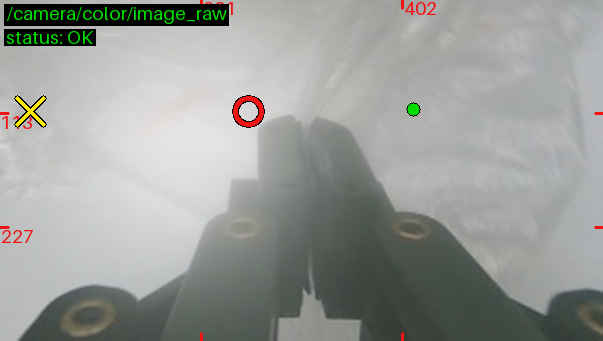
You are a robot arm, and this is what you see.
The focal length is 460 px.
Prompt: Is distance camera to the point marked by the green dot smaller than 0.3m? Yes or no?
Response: yes

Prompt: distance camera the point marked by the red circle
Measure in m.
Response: About 0.164m.

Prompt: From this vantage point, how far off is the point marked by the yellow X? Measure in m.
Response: That's 0.175m.

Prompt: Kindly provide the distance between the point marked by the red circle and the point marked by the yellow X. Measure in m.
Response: About 0.091m apart.

